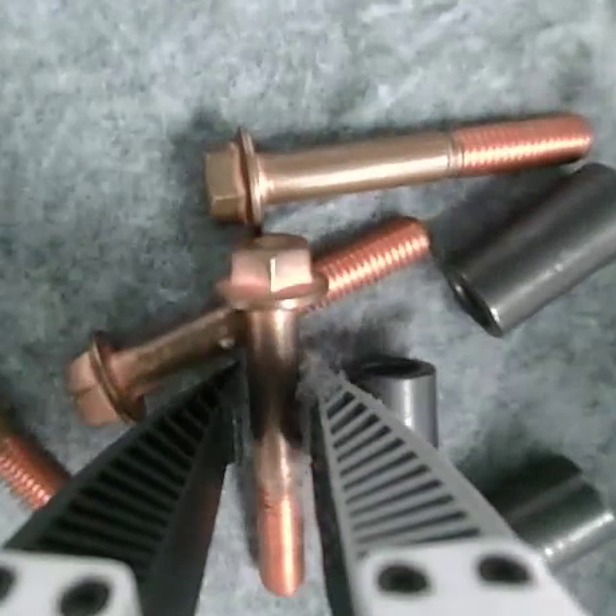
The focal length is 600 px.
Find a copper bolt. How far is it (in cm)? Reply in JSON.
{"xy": [247, 181], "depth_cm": 11.0}
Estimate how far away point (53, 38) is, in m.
0.12
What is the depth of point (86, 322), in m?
0.12
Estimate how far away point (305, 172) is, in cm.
11.3
